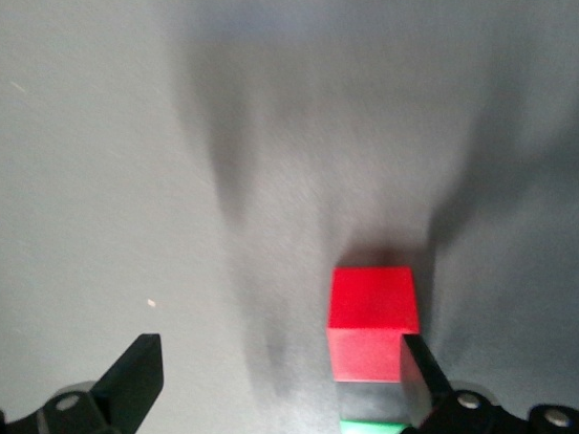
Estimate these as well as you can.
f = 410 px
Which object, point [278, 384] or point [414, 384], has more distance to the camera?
Point [278, 384].
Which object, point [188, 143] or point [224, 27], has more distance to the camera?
Point [188, 143].
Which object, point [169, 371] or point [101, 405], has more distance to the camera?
Point [169, 371].
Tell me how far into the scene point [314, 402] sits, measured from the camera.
Approximately 23.4 cm.
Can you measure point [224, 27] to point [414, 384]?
Approximately 12.9 cm.
